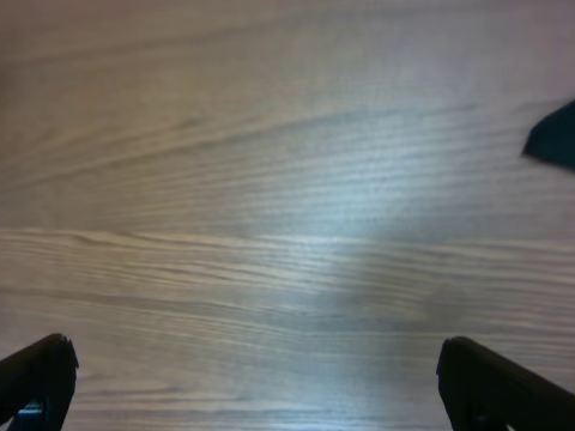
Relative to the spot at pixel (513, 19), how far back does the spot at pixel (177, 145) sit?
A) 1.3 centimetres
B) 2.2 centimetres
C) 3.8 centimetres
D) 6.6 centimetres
D
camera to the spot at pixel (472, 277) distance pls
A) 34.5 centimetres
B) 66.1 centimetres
A
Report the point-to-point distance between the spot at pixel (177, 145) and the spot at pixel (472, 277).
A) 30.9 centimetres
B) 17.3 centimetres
A
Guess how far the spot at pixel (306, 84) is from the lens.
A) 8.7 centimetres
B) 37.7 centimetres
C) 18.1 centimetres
B
